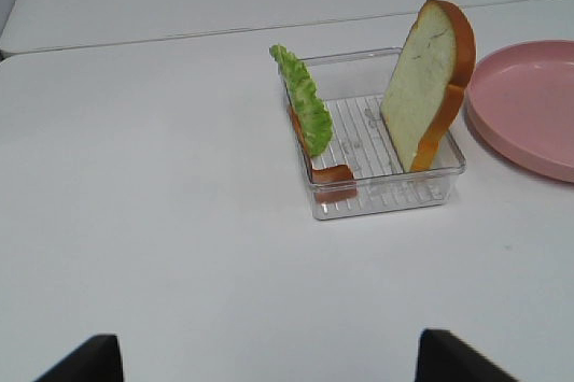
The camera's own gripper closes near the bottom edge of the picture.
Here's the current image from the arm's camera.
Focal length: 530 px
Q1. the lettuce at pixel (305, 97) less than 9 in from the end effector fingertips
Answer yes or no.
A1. No

